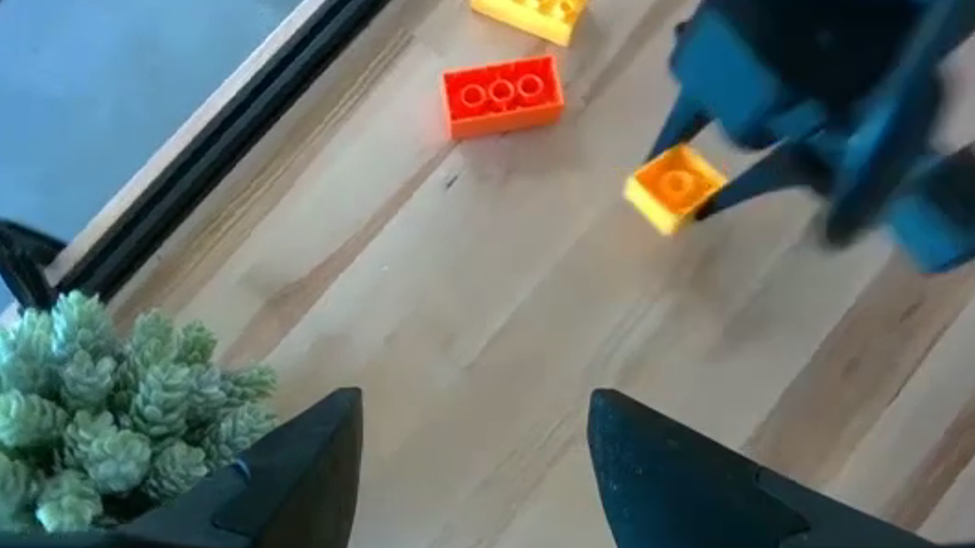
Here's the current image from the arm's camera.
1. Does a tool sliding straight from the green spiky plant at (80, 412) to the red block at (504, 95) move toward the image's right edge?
yes
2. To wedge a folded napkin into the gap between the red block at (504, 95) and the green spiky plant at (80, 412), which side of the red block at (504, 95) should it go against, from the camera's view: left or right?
left
